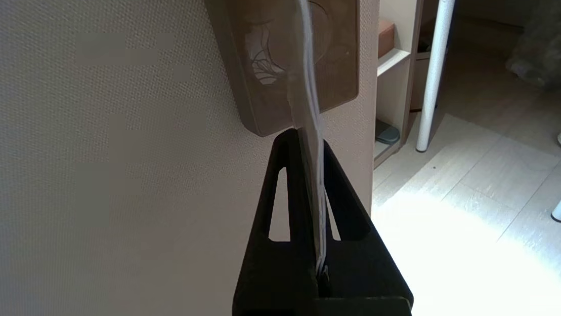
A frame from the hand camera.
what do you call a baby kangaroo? a baby kangaroo is called a joey.
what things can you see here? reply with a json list ["black gripper", "pale cable", "brown box-like object", "light textured surface", "shelf", "white poles", "wood-look floor"]
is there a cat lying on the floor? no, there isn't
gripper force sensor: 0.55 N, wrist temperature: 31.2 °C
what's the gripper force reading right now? the gripper force sensor reads 0.55 N.
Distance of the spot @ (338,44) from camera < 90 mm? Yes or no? No
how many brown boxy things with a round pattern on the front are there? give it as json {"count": 1}
